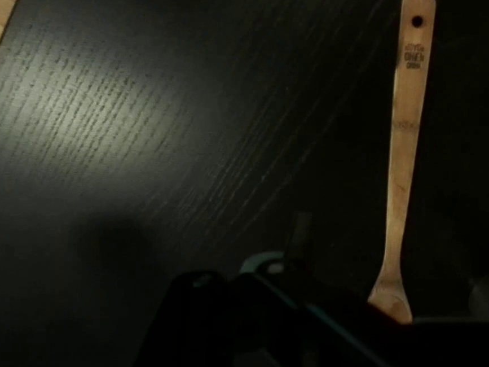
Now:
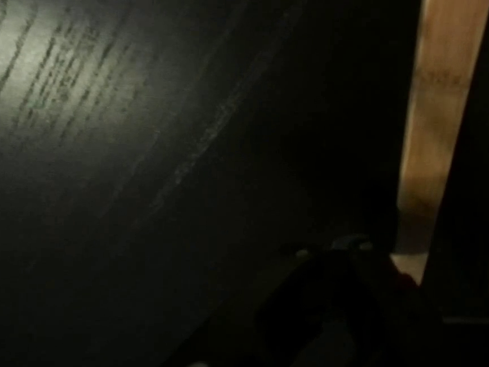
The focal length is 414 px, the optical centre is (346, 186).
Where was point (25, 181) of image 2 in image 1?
[209, 187]
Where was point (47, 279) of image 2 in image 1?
[213, 240]
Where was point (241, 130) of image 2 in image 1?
[316, 157]
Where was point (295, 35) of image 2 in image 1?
[342, 111]
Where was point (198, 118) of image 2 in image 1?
[295, 152]
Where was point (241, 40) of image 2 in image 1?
[317, 115]
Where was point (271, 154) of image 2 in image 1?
[330, 168]
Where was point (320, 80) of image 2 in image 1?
[354, 131]
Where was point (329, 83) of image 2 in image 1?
[359, 132]
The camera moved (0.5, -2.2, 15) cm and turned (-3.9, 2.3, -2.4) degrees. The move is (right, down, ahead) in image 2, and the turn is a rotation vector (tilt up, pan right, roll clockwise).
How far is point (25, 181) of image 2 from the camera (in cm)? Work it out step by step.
In image 1: (209, 187)
Lens distortion: small
With the camera's turn undone = (209, 187) rotated by (3.9, -2.3, 2.4) degrees = (191, 152)
Shift in x = 191 - 25 = 166 px
Pixels from centre = 191 - 346 = -155 px
Depth = (focal length * move right - pixels from centre * move ahead) / shift = (414 * 0.5 - (-155) * 15) / 166 = (207 - (-2325)) / 166 = 2532 / 166 = 15.3 cm
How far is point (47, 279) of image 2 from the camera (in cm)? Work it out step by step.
In image 1: (213, 240)
Lens distortion: small
With the camera's turn undone = (213, 240) rotated by (3.9, -2.3, 2.4) degrees = (194, 206)
Shift in x = 194 - 47 = 147 px
Pixels from centre = 194 - 346 = -152 px
Depth = (focal length * move right - pixels from centre * move ahead) / shift = (414 * 0.5 - (-152) * 15) / 147 = (207 - (-2280)) / 147 = 2487 / 147 = 16.9 cm
